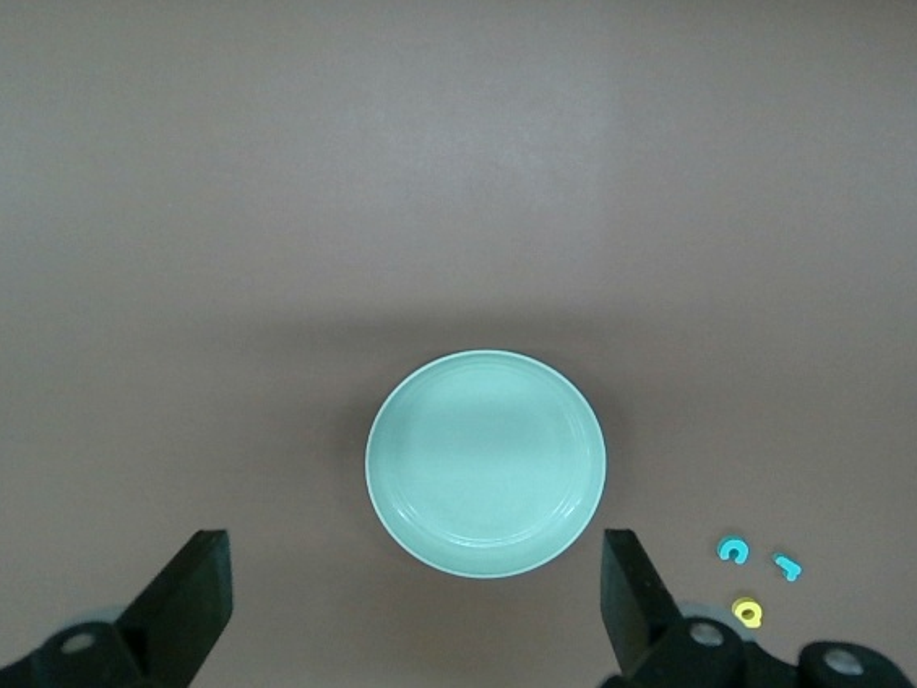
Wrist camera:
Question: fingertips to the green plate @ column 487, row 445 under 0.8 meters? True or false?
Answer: true

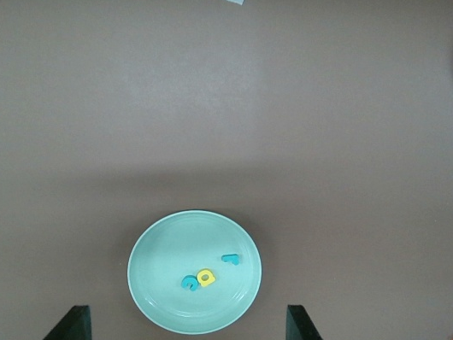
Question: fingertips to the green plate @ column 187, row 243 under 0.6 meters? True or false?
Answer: true

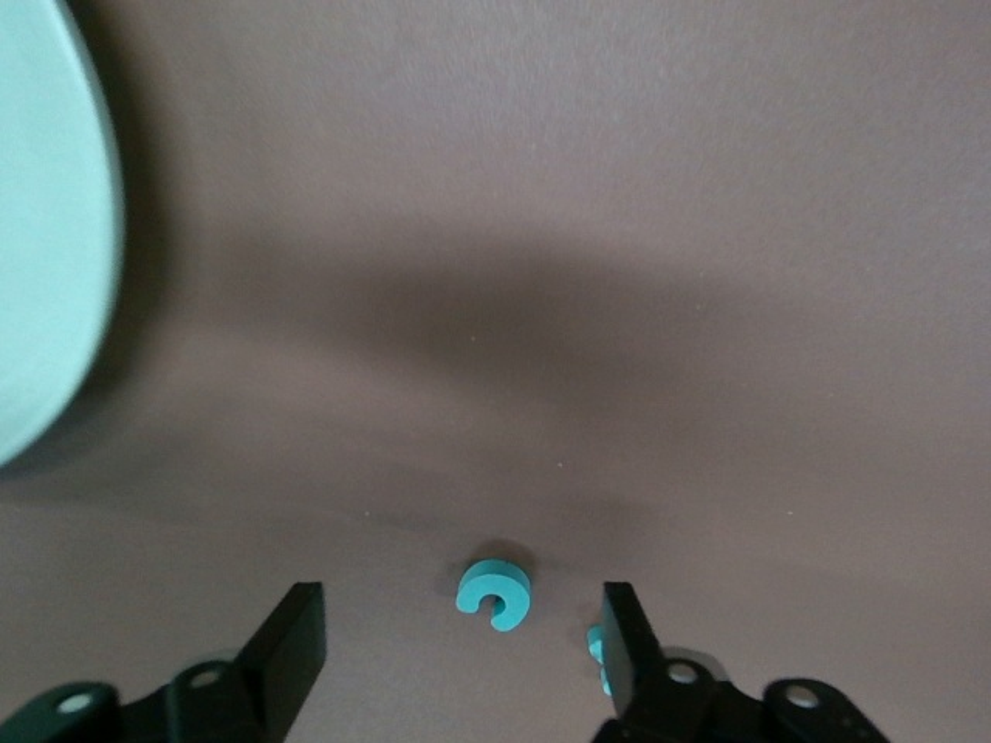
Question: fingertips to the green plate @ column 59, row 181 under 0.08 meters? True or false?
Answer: false

